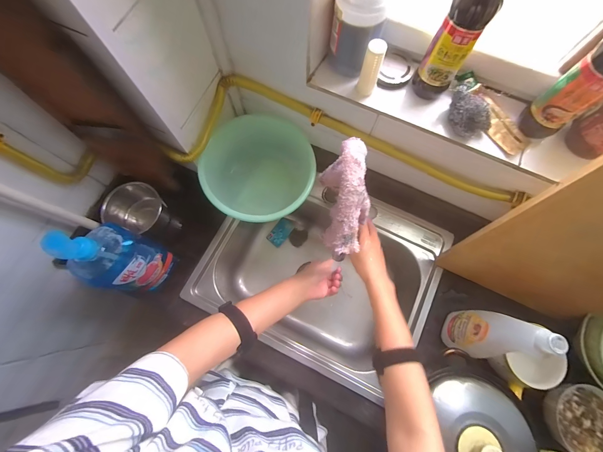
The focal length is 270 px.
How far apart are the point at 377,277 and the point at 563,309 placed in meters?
0.44

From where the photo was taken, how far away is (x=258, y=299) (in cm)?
42.8

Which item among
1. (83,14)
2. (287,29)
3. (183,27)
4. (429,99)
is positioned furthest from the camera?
(287,29)

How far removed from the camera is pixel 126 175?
63.5 cm

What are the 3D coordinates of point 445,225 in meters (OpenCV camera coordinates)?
(0.362, -0.002, 0.683)

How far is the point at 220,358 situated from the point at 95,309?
0.64m

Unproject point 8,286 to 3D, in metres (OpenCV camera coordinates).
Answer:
(-0.592, 0.121, 0.549)

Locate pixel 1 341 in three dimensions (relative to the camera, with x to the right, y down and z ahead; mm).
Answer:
(-638, 245, 580)

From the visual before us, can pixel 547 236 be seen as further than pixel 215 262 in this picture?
No

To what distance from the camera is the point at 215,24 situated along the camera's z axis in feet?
1.57

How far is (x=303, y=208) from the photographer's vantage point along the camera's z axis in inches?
35.93

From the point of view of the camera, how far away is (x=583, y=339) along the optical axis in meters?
0.56

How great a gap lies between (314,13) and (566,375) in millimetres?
829

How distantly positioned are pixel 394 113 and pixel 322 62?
0.17 m

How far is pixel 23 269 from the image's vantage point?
563mm

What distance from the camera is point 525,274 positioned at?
55.5cm

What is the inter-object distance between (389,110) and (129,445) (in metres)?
0.59

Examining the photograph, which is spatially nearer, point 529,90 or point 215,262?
point 529,90

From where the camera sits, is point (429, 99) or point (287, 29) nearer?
point (429, 99)

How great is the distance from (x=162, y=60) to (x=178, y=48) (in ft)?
0.13

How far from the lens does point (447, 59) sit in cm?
41.7

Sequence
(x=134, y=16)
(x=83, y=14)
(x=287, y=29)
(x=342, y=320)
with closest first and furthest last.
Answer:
1. (x=83, y=14)
2. (x=134, y=16)
3. (x=287, y=29)
4. (x=342, y=320)

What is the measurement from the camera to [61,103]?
0.43 metres
